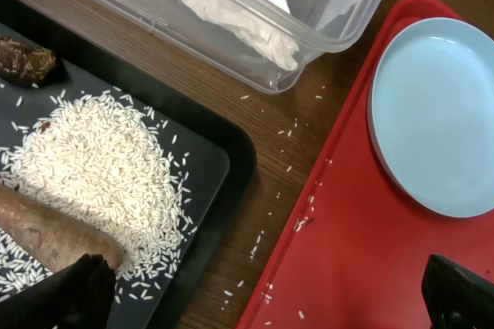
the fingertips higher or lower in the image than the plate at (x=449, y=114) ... Lower
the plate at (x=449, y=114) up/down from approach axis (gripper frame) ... Down by 29 mm
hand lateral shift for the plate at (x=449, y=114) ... Right by 177 mm
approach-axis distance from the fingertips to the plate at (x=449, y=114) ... 231 mm
